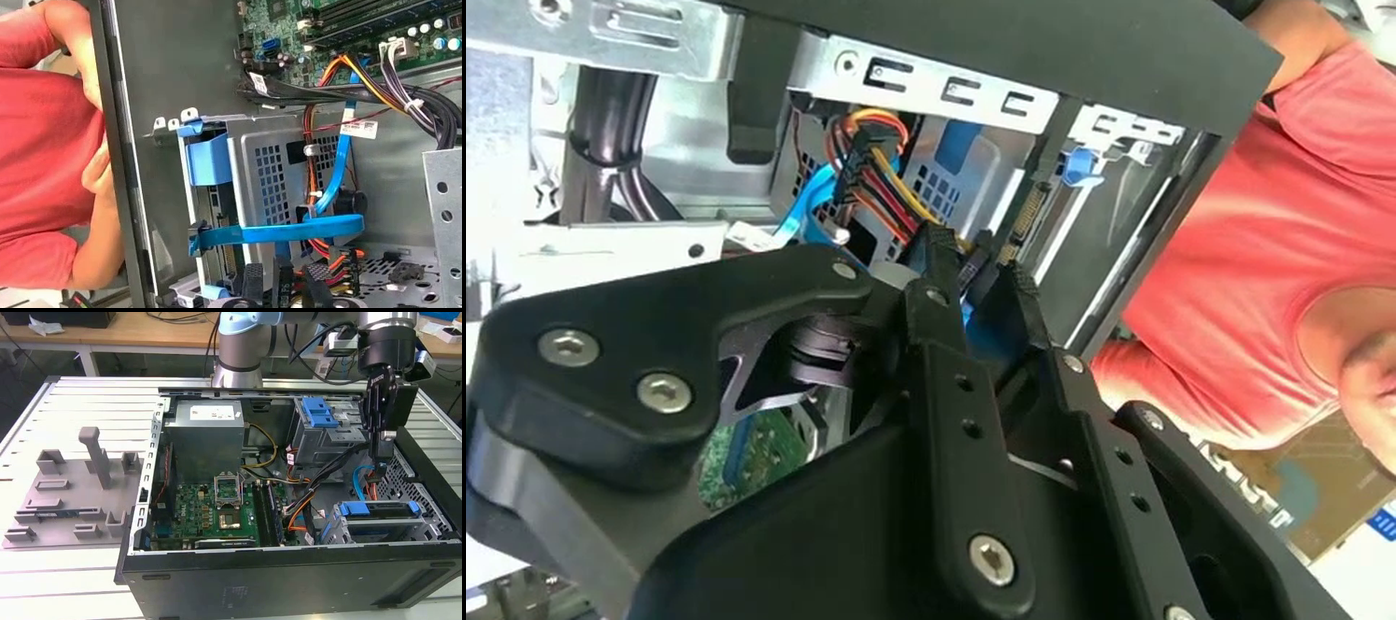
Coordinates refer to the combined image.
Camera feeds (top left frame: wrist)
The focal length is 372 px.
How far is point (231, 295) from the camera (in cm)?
22.6
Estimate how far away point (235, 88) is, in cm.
36.5
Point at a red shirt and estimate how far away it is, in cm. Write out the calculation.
Location: (20, 144)
Edge pixels: (33, 12), (33, 287)
Apparent size = 287 - 12 = 275 px
Actual size ≈ 52.0 cm
Depth = focal length × actual size / apparent size = 372 × 52.0 / 275 = 70.3 cm
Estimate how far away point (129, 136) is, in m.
0.262
